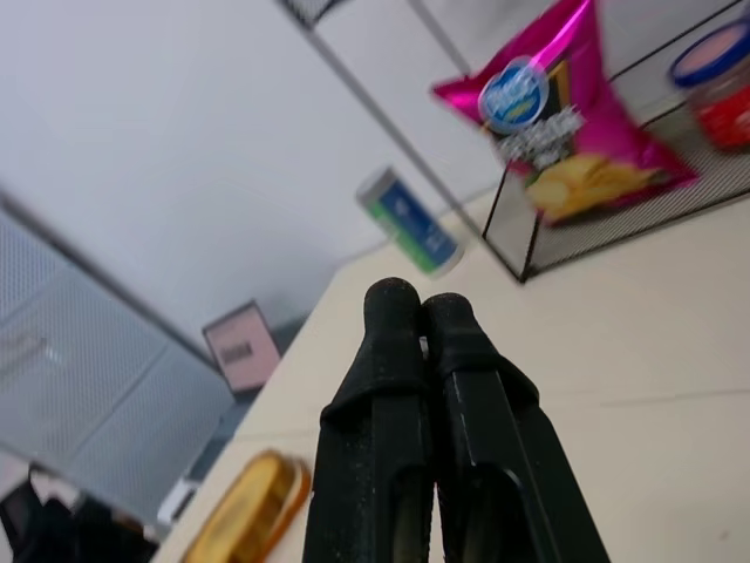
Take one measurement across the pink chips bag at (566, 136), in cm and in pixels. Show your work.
True size ≈ 15.8 cm
Endpoints: (511, 41), (607, 205)
Size in pixels = √((607 - 511)² + (205 - 41)²) = 190 px
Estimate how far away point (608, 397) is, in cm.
28.9
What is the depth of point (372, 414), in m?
0.063
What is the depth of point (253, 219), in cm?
94.1
